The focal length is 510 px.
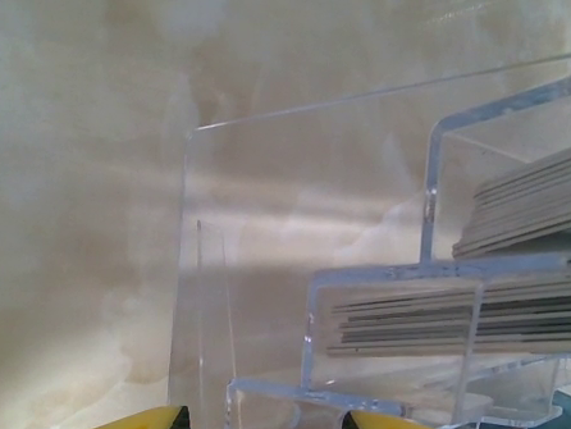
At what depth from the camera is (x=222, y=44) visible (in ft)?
0.430

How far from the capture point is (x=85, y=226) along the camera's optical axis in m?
0.107

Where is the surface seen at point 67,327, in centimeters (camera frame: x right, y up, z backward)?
(-4.7, -2.4, -10.5)

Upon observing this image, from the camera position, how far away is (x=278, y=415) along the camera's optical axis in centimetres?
13.8

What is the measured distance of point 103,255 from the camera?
0.362ft

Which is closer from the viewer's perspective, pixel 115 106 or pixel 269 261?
pixel 115 106

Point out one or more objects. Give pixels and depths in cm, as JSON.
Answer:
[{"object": "tray", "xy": [245, 196], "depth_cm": 13.7}]

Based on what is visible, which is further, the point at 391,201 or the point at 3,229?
the point at 391,201

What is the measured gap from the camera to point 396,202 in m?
0.184

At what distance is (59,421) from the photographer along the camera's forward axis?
0.341 feet

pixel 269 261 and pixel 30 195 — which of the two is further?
pixel 269 261

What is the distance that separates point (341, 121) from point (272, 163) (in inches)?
1.27

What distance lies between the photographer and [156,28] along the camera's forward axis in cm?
11.9

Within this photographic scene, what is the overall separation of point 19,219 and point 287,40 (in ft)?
0.288

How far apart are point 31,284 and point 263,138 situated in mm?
71

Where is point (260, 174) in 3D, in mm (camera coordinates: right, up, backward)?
(-7, 11, -141)

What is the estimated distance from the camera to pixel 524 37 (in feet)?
0.810

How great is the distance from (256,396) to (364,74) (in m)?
0.107
